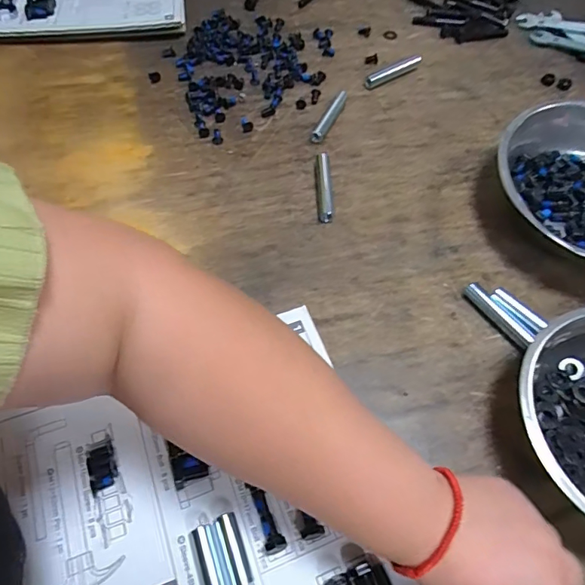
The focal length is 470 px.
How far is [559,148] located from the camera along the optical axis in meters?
0.536

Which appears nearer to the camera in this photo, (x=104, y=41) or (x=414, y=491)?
(x=414, y=491)

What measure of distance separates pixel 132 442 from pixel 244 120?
39.1 cm

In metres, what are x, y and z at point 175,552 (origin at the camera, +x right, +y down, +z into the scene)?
(-0.084, 0.187, 0.335)

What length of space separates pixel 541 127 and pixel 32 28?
2.193 ft

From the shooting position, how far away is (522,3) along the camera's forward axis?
0.726 meters

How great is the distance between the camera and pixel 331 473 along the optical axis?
254mm

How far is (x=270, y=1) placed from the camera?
27.87 inches

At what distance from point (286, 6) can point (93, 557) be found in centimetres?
74.0

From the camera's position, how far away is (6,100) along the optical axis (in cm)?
57.0

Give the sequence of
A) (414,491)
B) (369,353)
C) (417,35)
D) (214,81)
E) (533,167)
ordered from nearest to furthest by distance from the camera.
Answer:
(414,491) → (369,353) → (533,167) → (214,81) → (417,35)

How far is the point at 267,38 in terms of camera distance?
655 mm

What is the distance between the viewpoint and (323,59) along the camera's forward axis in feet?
2.114

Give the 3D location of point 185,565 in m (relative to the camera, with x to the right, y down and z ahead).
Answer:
(-0.076, 0.194, 0.331)

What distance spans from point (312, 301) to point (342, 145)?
0.220 meters

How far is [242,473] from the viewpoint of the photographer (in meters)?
0.261

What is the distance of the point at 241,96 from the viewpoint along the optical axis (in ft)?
1.946

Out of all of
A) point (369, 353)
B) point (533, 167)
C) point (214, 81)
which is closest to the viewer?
point (369, 353)

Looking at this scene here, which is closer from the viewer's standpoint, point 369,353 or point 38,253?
point 38,253

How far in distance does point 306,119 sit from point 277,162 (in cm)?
8.3

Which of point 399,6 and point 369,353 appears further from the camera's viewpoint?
point 399,6

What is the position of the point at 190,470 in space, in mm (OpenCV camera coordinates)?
(-78, 136, 355)

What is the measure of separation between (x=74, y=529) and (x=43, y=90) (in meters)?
0.516
